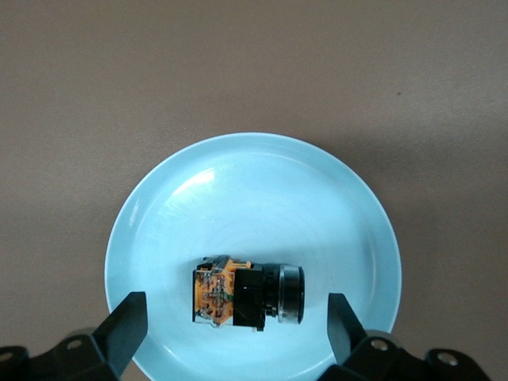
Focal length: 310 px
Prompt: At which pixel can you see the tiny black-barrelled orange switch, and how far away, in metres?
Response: (x=247, y=292), 0.181 m

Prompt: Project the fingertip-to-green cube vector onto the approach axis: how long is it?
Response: No green cube in view, so I can't say.

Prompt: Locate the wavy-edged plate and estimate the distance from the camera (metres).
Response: I can't see the wavy-edged plate here.

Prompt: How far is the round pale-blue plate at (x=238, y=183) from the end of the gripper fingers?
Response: The gap is 0.077 m.

